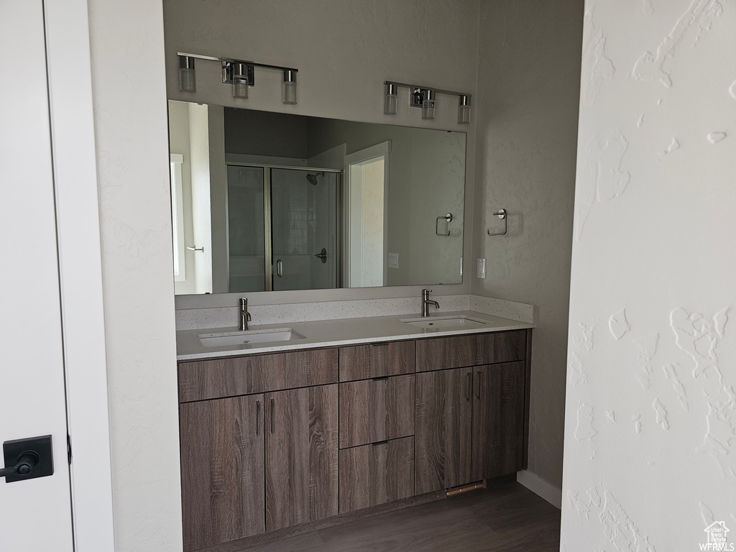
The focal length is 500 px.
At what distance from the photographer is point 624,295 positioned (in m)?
0.82

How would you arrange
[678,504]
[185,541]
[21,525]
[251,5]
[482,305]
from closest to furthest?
[678,504]
[21,525]
[185,541]
[251,5]
[482,305]

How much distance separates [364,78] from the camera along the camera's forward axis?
2.77 meters

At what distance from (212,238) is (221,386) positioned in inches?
31.4

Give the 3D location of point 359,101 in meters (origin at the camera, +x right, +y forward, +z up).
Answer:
(-0.05, 2.78, 0.97)

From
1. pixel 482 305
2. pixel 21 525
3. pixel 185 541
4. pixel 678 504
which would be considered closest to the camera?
pixel 678 504

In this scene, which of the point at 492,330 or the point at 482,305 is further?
the point at 482,305

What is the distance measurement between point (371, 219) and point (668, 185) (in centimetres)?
219

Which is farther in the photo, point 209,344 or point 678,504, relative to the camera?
point 209,344

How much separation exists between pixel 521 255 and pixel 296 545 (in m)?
1.88

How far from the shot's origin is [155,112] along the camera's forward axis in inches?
45.6

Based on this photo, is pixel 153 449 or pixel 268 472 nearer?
pixel 153 449

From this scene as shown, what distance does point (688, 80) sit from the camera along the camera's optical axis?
717 millimetres

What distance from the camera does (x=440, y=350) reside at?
8.21 feet

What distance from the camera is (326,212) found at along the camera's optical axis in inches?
109

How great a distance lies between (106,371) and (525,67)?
8.38ft

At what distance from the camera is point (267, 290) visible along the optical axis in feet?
8.63

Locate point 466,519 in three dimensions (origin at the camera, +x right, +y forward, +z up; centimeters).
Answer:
(49, 250, -122)

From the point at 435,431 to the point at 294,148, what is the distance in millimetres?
1640

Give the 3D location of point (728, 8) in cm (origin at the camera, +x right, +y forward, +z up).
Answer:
(49, 67, 36)

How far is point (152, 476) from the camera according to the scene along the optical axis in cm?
123

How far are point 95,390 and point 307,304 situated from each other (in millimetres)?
1619

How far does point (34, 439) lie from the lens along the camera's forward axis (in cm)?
105
